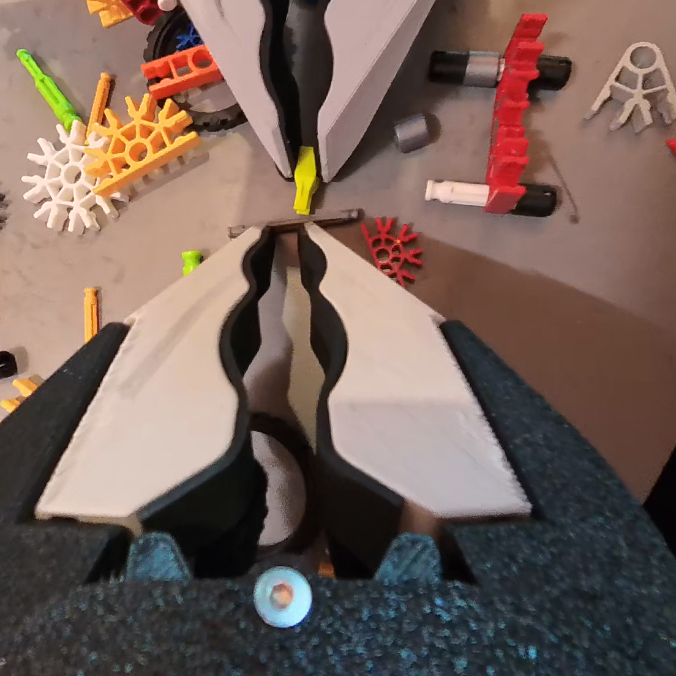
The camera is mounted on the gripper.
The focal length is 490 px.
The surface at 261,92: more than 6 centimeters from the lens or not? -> yes
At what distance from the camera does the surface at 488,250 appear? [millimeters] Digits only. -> 146
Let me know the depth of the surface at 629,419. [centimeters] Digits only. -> 14.4
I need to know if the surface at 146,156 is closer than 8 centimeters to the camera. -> no
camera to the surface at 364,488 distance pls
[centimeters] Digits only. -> 7.1
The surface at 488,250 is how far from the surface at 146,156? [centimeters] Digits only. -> 11.0
